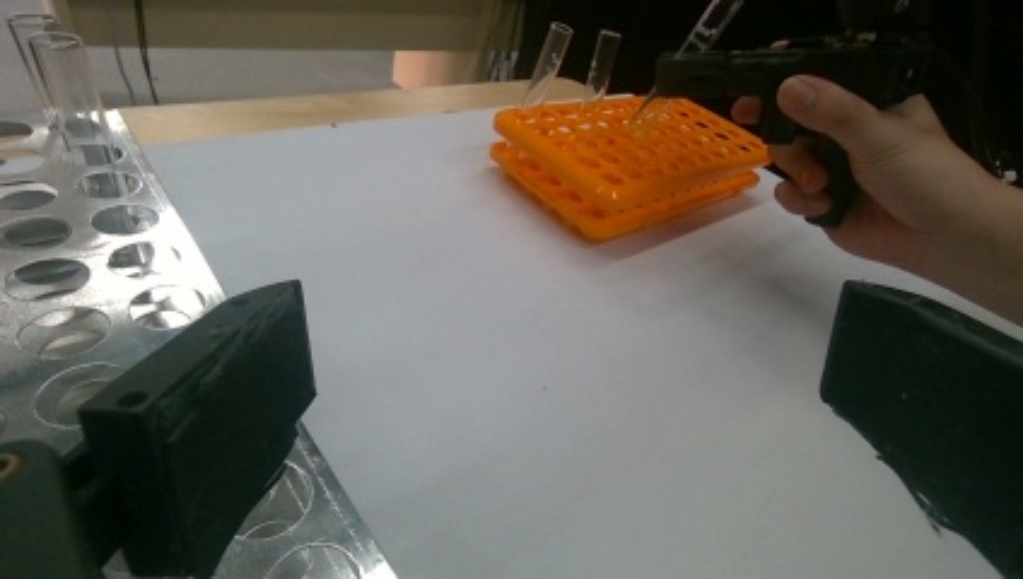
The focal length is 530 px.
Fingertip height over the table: 12.5 cm.
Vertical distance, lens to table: 19.4 cm.
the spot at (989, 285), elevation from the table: 7.4 cm.
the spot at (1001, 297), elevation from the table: 7.0 cm.
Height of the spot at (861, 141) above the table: 12.1 cm.
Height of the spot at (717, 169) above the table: 4.6 cm.
